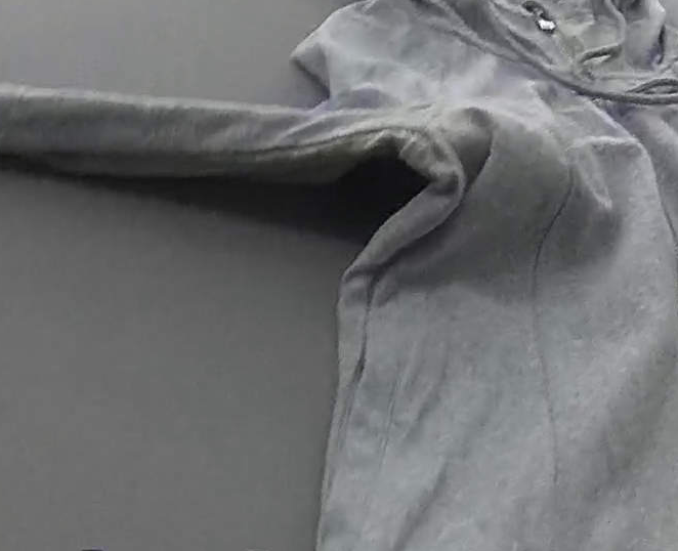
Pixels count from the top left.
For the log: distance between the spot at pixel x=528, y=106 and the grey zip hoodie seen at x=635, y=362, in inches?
Roughly 6.3 in

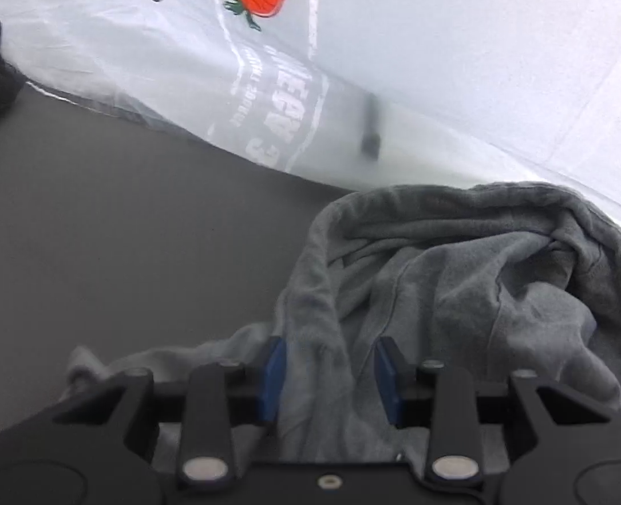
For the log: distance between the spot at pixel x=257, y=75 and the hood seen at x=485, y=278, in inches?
Roughly 8.9 in

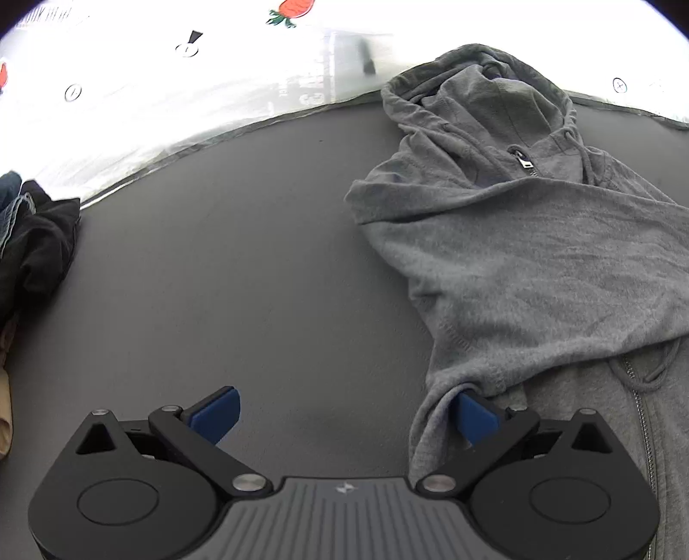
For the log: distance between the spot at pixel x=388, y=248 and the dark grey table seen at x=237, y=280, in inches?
Roughly 4.5 in

